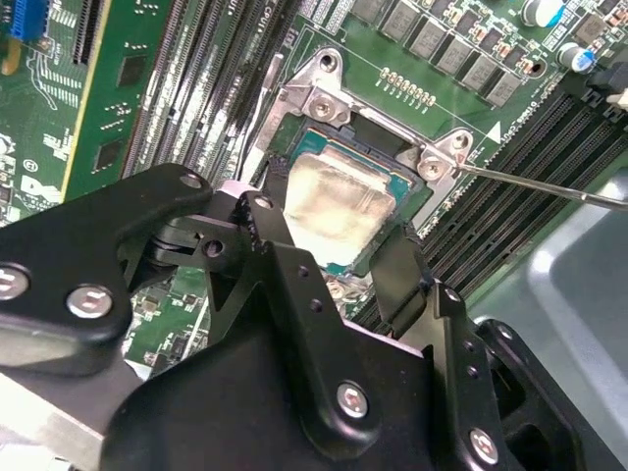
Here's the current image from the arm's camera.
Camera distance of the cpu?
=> 0.15 metres.
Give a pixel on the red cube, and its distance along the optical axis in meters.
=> No red cube in view.
